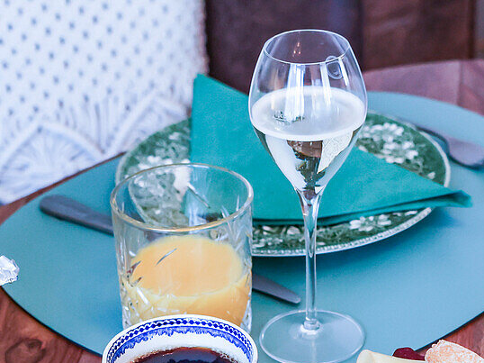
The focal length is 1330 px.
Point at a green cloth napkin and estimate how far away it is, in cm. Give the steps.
Pixel: (276, 191)
Edges: (191, 128), (468, 205)
Span in the image = √((468 − 191)² + (205 − 128)²) = 288 px
Actual span ≈ 21.4 cm
Depth = focal length × actual span / span in the image = 1330 × 21.4 / 288 = 98.8 cm
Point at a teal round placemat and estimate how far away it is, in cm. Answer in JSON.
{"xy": [350, 283], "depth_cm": 92.4}
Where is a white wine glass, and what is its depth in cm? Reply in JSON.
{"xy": [309, 158], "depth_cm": 82.7}
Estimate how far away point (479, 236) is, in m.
0.965
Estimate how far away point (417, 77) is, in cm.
124.7
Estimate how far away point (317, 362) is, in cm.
84.3
